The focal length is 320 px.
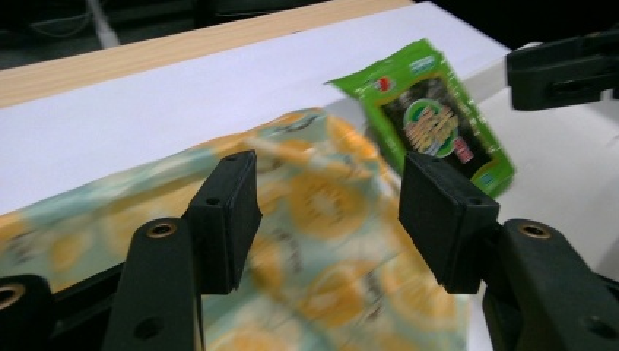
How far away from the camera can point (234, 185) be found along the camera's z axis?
0.278ft

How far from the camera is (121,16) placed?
5.013ft

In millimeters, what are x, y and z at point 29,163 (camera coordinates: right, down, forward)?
(-222, -10, 249)

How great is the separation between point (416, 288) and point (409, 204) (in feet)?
0.309

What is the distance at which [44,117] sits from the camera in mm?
280

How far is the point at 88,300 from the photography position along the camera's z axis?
0.216 ft

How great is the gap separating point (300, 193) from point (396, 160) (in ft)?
0.301

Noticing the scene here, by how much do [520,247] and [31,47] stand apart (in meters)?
1.857

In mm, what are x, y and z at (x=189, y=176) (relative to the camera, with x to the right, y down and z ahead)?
(-76, 0, 199)

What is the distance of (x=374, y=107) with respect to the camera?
0.808ft

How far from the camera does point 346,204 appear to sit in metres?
0.195

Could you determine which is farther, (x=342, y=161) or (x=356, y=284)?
(x=342, y=161)

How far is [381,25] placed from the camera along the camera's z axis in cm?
45.3

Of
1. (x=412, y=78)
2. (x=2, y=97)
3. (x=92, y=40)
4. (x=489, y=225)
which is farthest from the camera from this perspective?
(x=92, y=40)

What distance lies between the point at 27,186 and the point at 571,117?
527mm

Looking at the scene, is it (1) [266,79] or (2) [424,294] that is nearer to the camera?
(2) [424,294]

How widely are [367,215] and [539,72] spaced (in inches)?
4.77

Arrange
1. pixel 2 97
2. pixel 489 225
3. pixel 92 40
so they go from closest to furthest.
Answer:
pixel 489 225 → pixel 2 97 → pixel 92 40

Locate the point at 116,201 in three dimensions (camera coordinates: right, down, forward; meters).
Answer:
(-0.114, 0.015, 0.186)

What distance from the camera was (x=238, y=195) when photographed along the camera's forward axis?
83 mm

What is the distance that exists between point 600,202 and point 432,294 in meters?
0.222

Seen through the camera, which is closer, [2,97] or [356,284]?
[356,284]

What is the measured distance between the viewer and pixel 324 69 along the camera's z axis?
0.370 meters
